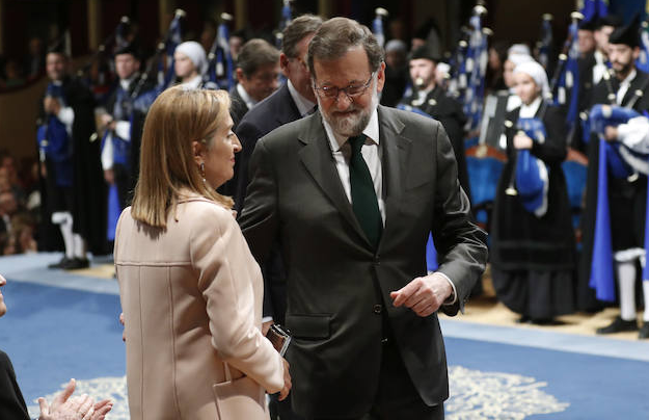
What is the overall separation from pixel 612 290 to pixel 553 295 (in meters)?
0.46

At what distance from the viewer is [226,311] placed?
8.65 ft

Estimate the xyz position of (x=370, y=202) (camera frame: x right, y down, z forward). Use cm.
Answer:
(11, -2, 304)

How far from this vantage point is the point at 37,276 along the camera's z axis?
1060 cm

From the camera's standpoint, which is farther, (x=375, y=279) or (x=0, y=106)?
(x=0, y=106)

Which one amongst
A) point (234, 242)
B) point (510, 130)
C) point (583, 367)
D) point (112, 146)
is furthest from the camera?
point (112, 146)

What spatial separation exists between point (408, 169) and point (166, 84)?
22.9 ft

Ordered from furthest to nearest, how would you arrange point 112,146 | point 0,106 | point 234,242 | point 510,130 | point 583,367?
point 0,106 > point 112,146 > point 510,130 > point 583,367 > point 234,242

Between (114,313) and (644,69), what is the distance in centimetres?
399

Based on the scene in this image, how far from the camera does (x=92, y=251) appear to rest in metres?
10.9

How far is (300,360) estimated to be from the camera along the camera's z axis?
309 centimetres

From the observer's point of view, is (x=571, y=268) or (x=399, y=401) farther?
(x=571, y=268)

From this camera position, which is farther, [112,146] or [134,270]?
[112,146]

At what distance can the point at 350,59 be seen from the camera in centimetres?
292

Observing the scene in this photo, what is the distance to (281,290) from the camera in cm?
387

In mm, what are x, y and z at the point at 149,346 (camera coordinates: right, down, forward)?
(-374, 291, 2719)

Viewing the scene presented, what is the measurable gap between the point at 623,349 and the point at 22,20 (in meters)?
15.0

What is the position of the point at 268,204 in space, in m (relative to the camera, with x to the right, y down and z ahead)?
(-0.14, -0.01, 3.07)

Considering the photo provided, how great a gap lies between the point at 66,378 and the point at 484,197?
3.42 meters

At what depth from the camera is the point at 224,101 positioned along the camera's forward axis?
9.09 feet

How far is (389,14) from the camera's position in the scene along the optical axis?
15.1 meters

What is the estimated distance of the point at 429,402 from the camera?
2993mm

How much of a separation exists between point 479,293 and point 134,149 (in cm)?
282
